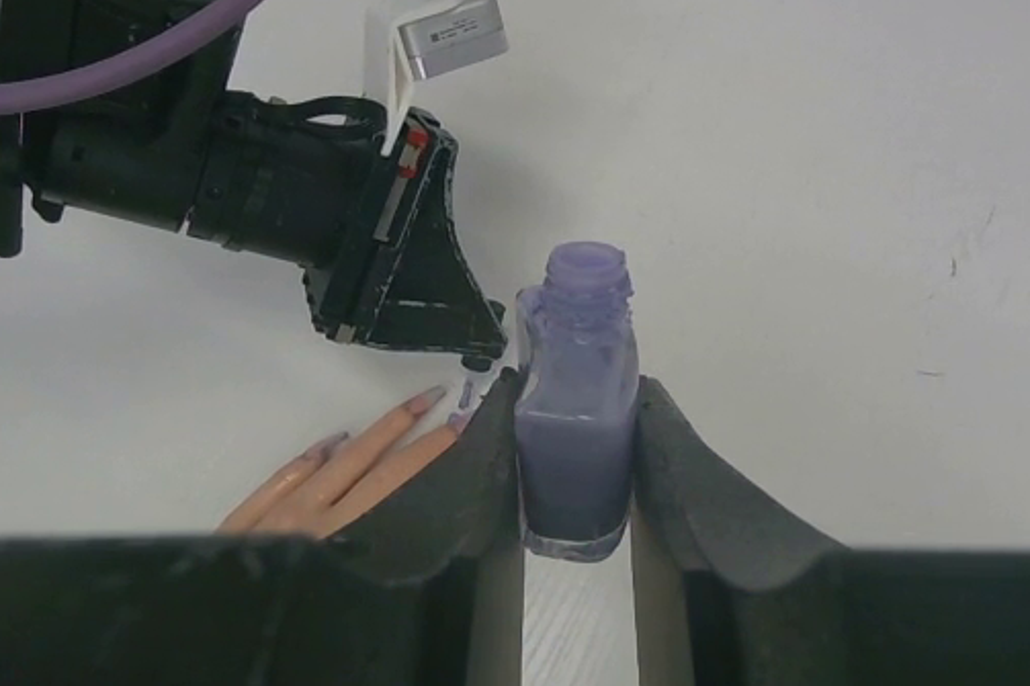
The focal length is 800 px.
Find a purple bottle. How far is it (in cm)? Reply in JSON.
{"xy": [576, 410], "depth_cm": 11.8}
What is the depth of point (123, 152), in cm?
28.6
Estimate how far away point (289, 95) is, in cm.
53.2
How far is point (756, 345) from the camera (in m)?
0.436
